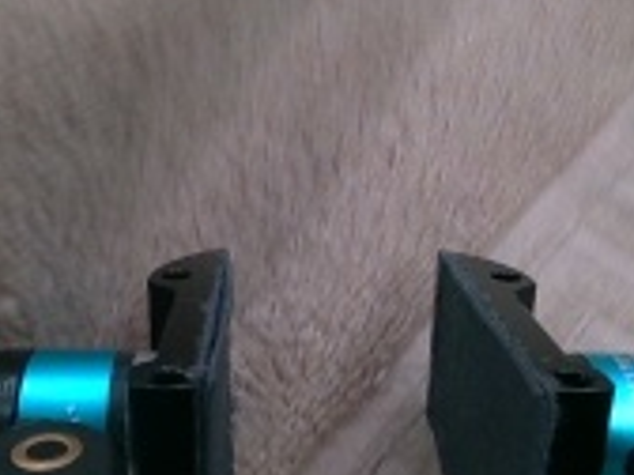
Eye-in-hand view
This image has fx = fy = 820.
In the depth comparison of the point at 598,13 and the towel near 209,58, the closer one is the towel near 209,58.
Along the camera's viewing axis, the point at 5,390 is 77 mm out.
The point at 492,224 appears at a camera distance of 116 mm.
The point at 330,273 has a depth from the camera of 107 mm.
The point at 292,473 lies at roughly 109 mm from the camera.
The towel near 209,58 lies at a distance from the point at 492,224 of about 46 mm.
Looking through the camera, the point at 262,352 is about 111 mm away.
